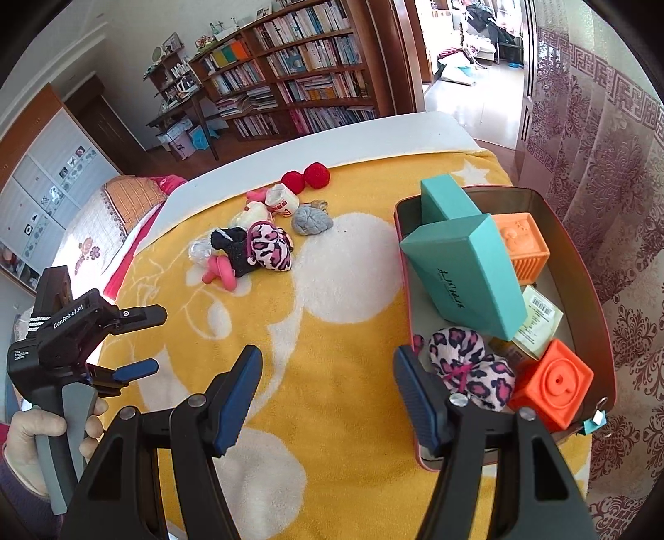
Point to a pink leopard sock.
x=469, y=370

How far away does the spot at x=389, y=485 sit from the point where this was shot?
159 mm.

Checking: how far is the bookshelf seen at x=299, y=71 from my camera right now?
1266 mm.

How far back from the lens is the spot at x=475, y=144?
342 mm.

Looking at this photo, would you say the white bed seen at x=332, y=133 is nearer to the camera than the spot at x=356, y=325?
Nope.

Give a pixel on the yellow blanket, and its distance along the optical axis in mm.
x=332, y=353, 241 mm

